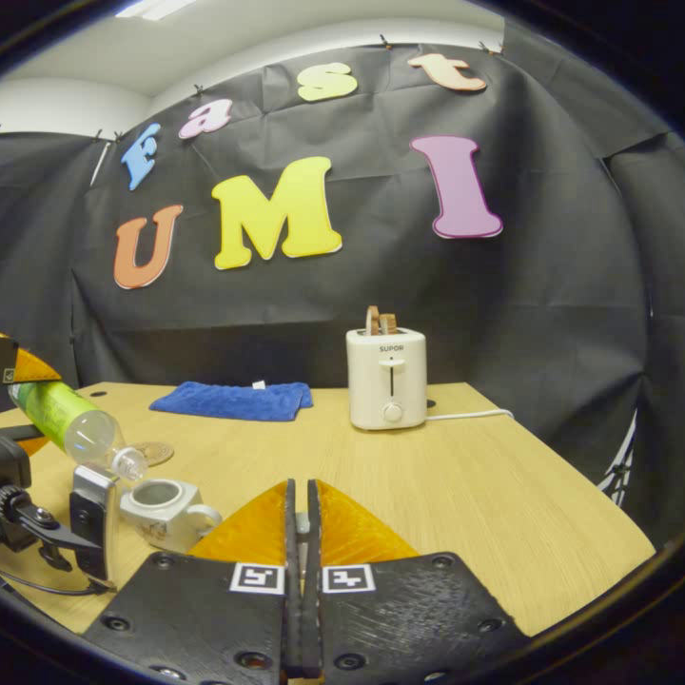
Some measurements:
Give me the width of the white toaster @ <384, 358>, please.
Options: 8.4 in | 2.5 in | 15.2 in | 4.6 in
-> 4.6 in
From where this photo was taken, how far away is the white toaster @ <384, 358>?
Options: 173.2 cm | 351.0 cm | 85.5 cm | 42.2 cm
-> 42.2 cm
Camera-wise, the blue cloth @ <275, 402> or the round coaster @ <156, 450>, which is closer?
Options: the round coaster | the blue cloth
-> the round coaster
